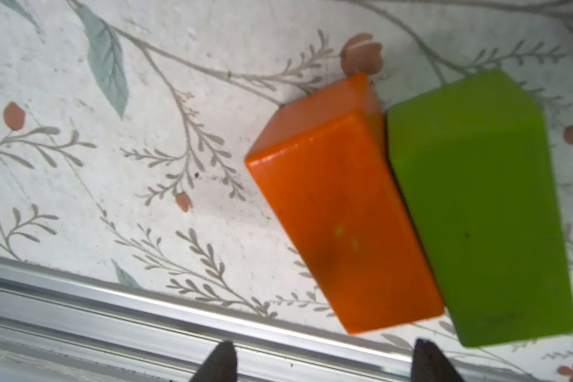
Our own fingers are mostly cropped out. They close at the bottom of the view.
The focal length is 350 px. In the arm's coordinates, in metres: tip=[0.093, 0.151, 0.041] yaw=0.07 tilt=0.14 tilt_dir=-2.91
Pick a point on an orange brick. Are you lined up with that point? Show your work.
Orange brick: at (346, 209)
Spot straight below the gripper: (346, 264)
Offset right in the image ≈ 0.002 m
Offset up in the image ≈ 0.044 m
Image right, in the arm's axes = (cos(yaw), sin(yaw)) = (cos(0.07), sin(0.07)) = (0.998, 0.070)
Image up, in the arm's axes = (-sin(yaw), cos(yaw)) = (-0.070, 0.998)
Move = offset right × image right + offset up × image up = 0.002 × (0.998, 0.070) + 0.044 × (-0.070, 0.998) = (-0.001, 0.044) m
New position = tip + move = (0.093, 0.151) + (-0.001, 0.044) = (0.092, 0.195) m
Distance to move = √((-0.001)² + 0.044²) = 0.044 m
Lined up (within 0.02 m)? 0.044 ≥ 0.02, so no
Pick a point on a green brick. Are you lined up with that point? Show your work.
Green brick: at (482, 209)
Spot straight below the gripper: (346, 264)
Offset right in the image ≈ 0.032 m
Offset up in the image ≈ 0.047 m
Image right, in the arm's axes = (cos(yaw), sin(yaw)) = (cos(0.07), sin(0.07)) = (0.998, 0.070)
Image up, in the arm's axes = (-sin(yaw), cos(yaw)) = (-0.070, 0.998)
Move = offset right × image right + offset up × image up = 0.032 × (0.998, 0.070) + 0.047 × (-0.070, 0.998) = (0.029, 0.049) m
New position = tip + move = (0.093, 0.151) + (0.029, 0.049) = (0.122, 0.200) m
Distance to move = √(0.029² + 0.049²) = 0.057 m
Lined up (within 0.02 m)? 0.057 ≥ 0.02, so no
